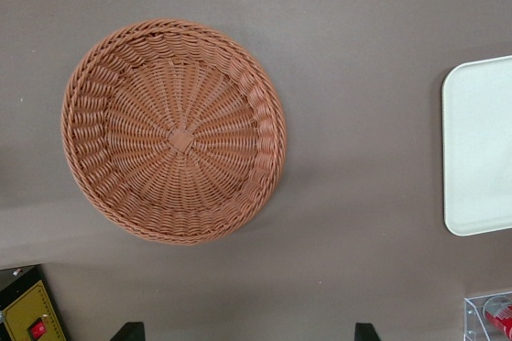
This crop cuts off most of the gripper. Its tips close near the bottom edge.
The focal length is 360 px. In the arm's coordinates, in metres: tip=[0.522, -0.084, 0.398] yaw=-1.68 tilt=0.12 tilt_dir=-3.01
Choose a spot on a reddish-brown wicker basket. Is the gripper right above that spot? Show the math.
Reddish-brown wicker basket: pixel (173, 122)
Where the gripper would land: (261, 182)
Gap right in the image: about -0.124 m
Gap up in the image: about 0.083 m
Image right, in the arm's axes = (cos(yaw), sin(yaw)) = (cos(-1.68), sin(-1.68)) = (-0.109, -0.994)
Image up, in the arm's axes = (-sin(yaw), cos(yaw)) = (0.994, -0.109)
Move = gap right * image right + gap up * image up = -0.124 * (-0.109, -0.994) + 0.083 * (0.994, -0.109) = (0.096, 0.114) m
New position = tip + move = (0.522, -0.084) + (0.096, 0.114) = (0.618, 0.030) m
Length of the move = sqrt(0.096^2 + 0.114^2) = 0.149 m
Lined up (within 0.02 m)? 0.149 >= 0.02, so no
